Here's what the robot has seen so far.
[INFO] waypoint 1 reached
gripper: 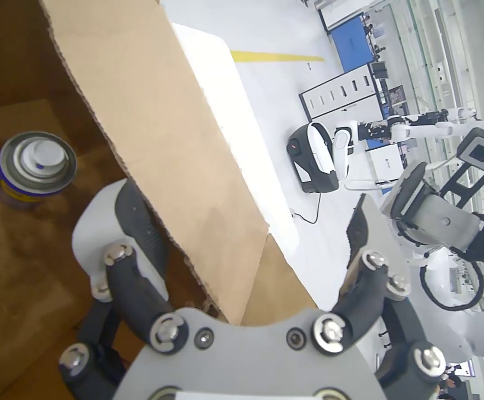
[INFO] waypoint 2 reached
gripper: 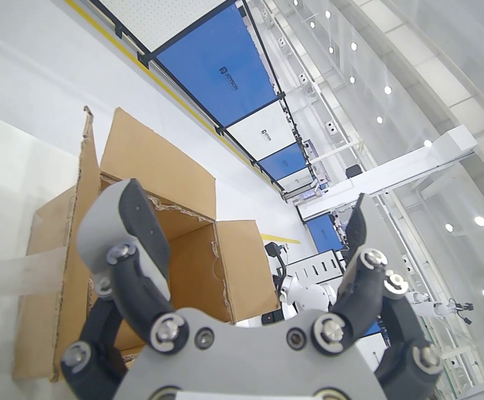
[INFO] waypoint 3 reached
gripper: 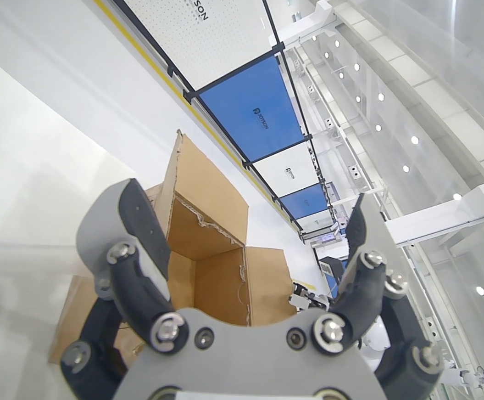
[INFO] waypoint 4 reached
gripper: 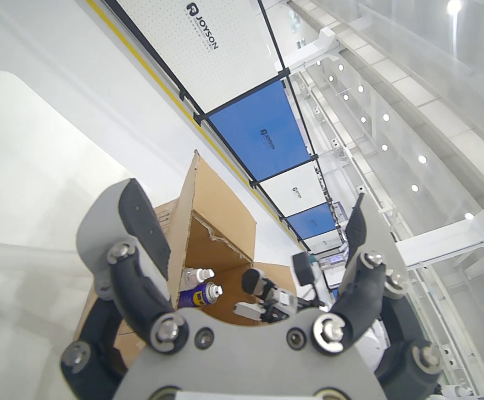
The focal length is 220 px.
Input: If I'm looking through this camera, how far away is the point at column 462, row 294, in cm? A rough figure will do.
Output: 518 cm
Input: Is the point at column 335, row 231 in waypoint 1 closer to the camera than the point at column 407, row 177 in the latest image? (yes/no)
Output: yes
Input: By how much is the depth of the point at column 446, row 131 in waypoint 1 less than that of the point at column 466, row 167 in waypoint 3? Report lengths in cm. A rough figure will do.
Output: 284 cm
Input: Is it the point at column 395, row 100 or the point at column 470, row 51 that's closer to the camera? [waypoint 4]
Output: the point at column 470, row 51
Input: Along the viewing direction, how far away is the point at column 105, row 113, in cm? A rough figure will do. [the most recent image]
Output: 136 cm
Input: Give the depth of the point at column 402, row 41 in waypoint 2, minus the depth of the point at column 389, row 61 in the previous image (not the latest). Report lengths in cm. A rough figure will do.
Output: -66 cm
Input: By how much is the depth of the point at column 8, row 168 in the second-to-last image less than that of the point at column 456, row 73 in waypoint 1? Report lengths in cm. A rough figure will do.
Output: 391 cm
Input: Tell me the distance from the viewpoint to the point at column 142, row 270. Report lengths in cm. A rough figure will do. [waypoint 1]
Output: 8 cm
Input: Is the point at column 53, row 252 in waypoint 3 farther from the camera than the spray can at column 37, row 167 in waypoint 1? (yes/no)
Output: yes
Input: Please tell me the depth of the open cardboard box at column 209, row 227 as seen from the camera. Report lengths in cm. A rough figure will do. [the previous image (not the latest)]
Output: 48 cm
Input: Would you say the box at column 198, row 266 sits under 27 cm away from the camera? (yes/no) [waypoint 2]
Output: no
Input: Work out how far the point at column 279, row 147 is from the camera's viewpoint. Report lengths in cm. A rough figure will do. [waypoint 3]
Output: 318 cm
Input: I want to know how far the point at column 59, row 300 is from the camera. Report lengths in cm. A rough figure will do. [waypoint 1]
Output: 21 cm
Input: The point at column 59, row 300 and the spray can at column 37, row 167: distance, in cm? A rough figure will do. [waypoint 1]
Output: 14 cm
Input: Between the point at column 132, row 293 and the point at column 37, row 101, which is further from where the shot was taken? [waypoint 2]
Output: the point at column 37, row 101
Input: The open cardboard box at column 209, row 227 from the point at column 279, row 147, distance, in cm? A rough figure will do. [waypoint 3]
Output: 289 cm
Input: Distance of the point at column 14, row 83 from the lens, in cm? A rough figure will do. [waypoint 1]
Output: 17 cm
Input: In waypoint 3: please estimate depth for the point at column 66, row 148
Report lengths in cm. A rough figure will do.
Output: 40 cm
